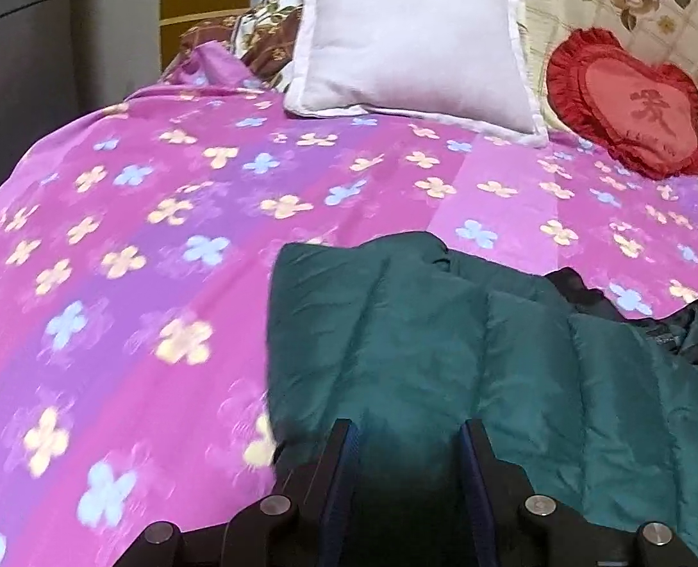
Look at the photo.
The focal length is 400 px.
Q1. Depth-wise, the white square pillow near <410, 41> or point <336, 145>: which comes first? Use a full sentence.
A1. Measured from the camera, the closer of the white square pillow near <410, 41> and point <336, 145> is point <336, 145>.

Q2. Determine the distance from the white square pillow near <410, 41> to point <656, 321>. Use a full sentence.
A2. The real-world distance between the white square pillow near <410, 41> and point <656, 321> is approximately 51.6 cm.

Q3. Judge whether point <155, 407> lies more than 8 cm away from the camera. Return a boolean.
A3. true

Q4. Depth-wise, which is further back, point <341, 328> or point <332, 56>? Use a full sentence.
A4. From the camera's viewpoint, the farther of point <341, 328> and point <332, 56> is point <332, 56>.

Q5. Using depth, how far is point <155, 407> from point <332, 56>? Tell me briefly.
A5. The straight-line distance between point <155, 407> and point <332, 56> is 53.4 cm.

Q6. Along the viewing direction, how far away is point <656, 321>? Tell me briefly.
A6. From the lens, point <656, 321> is about 24.7 cm away.

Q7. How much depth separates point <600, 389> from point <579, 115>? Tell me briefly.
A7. Depth-wise, point <579, 115> exceeds point <600, 389> by 54.7 cm.

